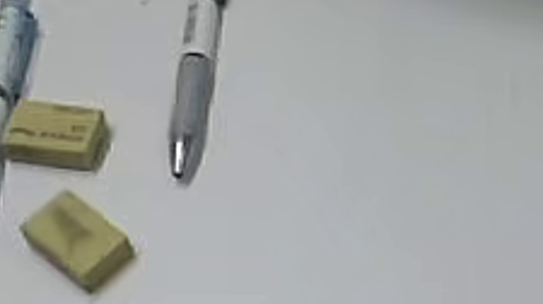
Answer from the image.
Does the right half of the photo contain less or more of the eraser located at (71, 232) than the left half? Less
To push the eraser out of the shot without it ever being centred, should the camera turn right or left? Right
